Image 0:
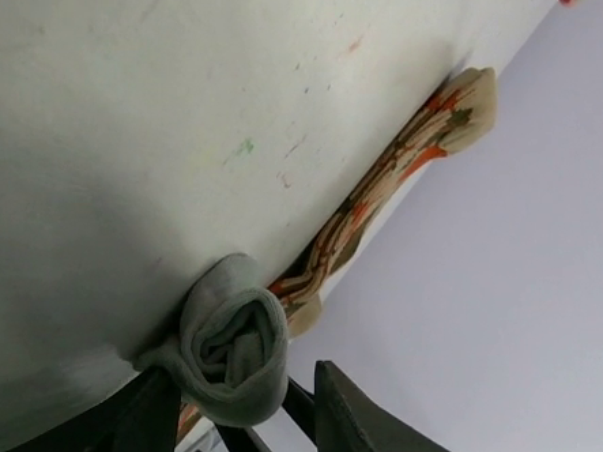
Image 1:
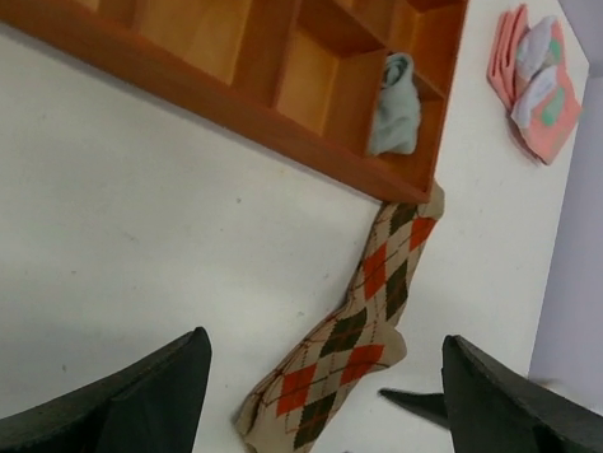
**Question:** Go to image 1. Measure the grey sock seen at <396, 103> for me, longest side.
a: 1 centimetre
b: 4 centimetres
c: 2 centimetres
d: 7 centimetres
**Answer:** d

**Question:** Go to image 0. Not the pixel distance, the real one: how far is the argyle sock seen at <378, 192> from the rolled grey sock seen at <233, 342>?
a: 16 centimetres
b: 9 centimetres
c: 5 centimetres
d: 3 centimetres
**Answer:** a

